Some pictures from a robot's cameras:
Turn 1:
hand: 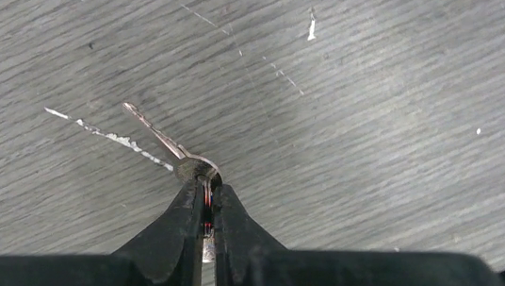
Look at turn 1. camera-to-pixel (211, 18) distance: 5 inches
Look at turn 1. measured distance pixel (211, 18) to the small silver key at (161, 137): 2 inches
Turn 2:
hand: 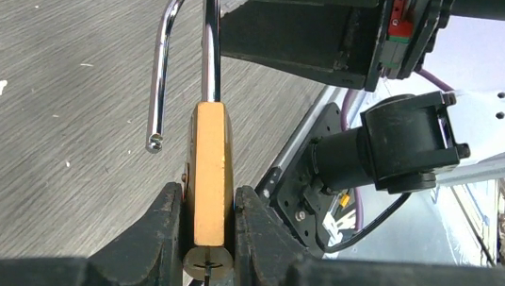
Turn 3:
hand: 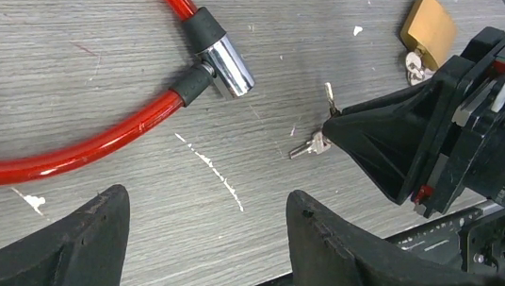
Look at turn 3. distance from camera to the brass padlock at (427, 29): 15 inches
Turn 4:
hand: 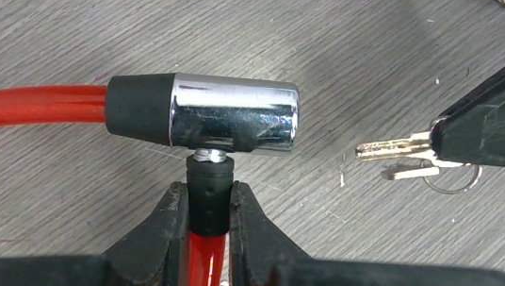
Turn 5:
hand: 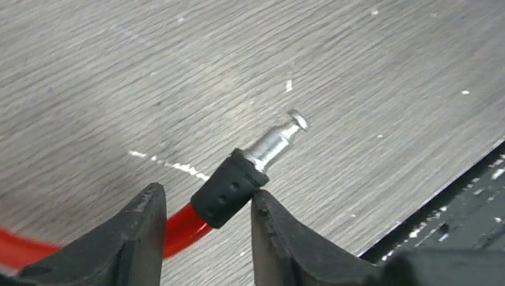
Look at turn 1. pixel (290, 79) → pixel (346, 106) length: 1 inch
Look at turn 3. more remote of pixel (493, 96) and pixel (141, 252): pixel (141, 252)
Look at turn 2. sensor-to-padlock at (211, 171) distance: 5 inches
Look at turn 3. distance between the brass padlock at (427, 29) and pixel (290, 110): 6 inches
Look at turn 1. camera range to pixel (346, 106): 6 inches
